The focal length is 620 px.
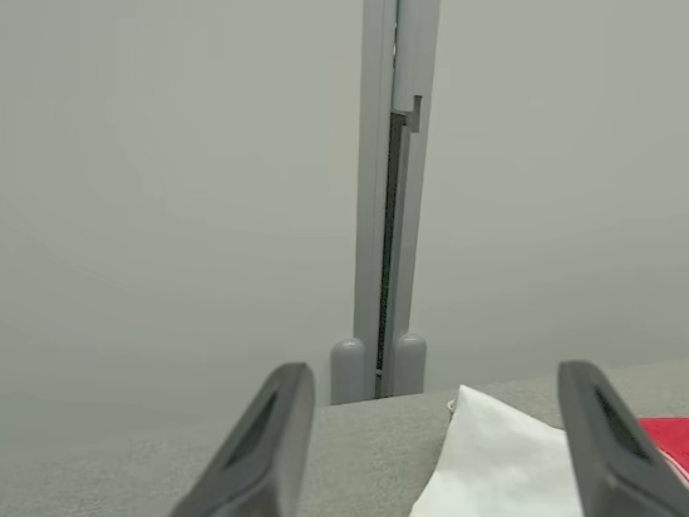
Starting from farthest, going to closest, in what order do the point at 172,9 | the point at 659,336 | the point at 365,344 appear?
1. the point at 659,336
2. the point at 365,344
3. the point at 172,9

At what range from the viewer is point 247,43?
0.56m

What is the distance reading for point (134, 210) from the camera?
0.59 m

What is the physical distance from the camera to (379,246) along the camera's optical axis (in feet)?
2.16

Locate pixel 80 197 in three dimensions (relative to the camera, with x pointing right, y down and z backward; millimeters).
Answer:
(-221, -49, -576)

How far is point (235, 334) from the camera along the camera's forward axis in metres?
0.66

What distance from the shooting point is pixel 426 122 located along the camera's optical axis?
2.021 feet

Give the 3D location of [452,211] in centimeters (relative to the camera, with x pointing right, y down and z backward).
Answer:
(11.5, -5.0, -65.6)

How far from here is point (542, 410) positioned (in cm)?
36.6

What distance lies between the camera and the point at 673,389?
392 mm

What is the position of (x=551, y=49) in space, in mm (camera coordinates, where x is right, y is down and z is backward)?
(206, -208, -613)

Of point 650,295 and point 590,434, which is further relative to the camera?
point 650,295

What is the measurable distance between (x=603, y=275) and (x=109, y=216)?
54.4 cm

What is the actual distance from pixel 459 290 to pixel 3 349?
1.485 feet

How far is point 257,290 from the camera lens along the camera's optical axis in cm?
64.3

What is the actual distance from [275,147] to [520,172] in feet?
0.84

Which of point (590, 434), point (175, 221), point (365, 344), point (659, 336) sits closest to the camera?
point (590, 434)

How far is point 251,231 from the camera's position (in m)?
0.62

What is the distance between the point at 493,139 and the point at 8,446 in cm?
57.4

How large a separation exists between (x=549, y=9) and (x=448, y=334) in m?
0.36

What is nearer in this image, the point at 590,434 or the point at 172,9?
the point at 590,434

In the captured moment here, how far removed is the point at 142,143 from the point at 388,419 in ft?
1.13

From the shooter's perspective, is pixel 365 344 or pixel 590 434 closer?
pixel 590 434
